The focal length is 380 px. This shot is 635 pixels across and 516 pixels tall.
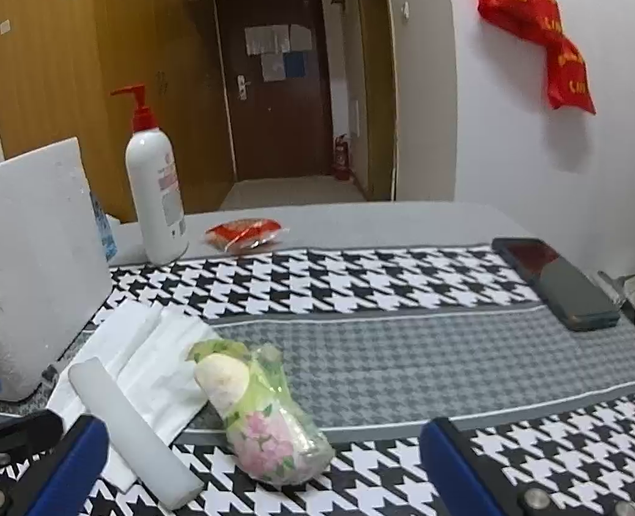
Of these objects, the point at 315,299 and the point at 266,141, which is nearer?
the point at 315,299

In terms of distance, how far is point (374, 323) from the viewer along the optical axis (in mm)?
278

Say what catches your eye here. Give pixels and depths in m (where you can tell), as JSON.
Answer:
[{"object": "white roll", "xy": [134, 433], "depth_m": 0.161}, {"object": "dark phone", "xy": [556, 280], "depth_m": 0.312}, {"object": "clear bag", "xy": [262, 408]}, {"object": "white pump bottle", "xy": [155, 194], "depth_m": 0.353}, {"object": "red packet", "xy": [244, 234], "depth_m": 0.388}]

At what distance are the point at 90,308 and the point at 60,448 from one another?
0.258 metres

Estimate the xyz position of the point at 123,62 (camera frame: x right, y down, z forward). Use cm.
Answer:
(-78.1, -88.2, 130.2)

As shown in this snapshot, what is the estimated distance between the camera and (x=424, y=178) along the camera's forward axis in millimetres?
1628

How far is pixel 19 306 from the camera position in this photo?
195mm

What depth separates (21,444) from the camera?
98 millimetres

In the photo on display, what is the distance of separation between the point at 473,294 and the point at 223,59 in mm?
3768

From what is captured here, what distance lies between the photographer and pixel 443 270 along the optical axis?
0.352m

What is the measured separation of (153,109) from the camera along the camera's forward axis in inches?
65.63

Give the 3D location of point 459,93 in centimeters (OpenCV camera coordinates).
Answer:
(49.9, -57.5, 114.5)

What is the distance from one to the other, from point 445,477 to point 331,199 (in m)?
3.079

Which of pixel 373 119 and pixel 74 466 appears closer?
pixel 74 466

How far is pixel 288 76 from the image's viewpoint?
3441mm

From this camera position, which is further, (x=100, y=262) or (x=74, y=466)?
(x=100, y=262)

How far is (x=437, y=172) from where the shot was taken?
4.750ft

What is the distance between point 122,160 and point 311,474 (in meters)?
1.514
